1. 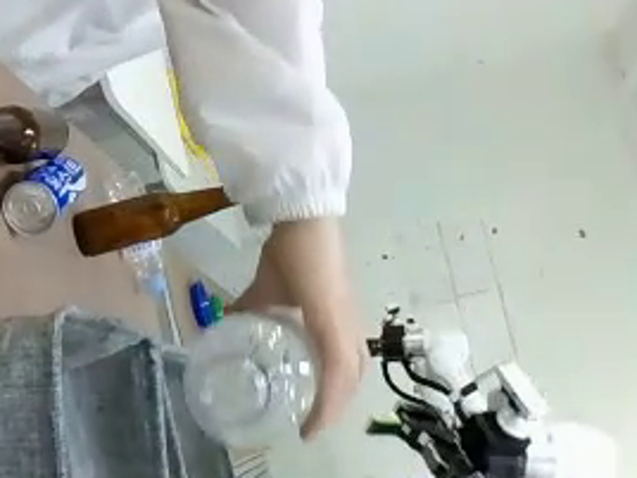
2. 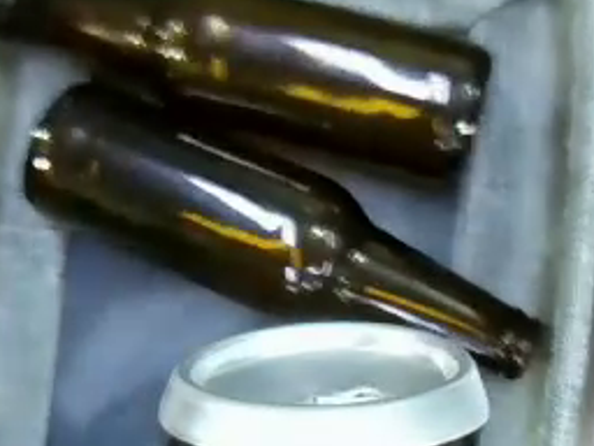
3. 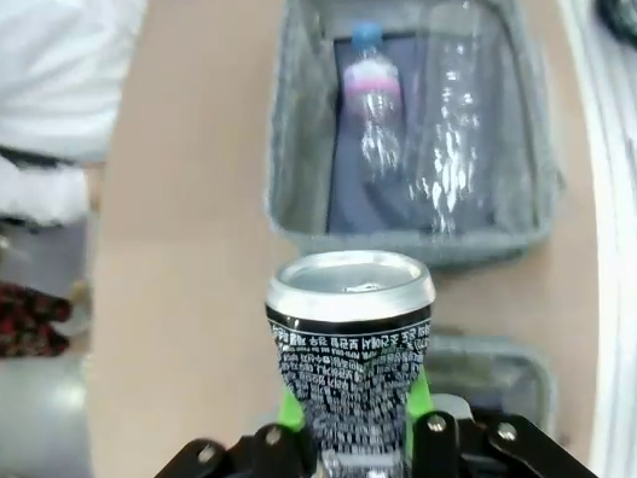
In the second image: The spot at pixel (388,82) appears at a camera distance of 0.29m.
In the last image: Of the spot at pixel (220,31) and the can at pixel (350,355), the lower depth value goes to the can at pixel (350,355).
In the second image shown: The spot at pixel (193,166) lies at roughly 0.30m from the camera.
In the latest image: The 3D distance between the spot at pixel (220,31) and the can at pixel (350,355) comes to 0.55m.
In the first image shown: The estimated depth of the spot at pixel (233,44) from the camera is 0.57m.
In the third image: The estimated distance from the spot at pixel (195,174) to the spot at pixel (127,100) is 0.19m.
